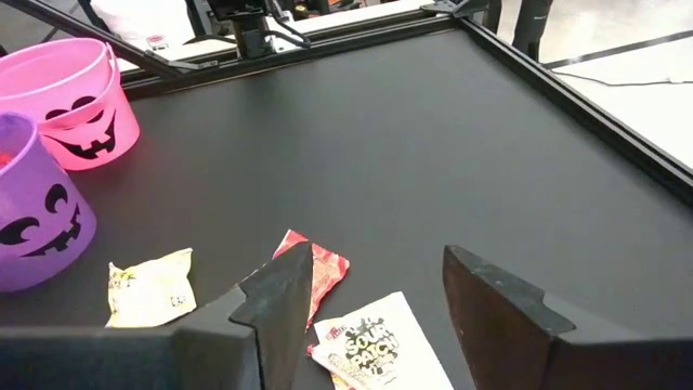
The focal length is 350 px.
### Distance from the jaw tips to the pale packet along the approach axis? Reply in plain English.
Looks like 10.9 centimetres.

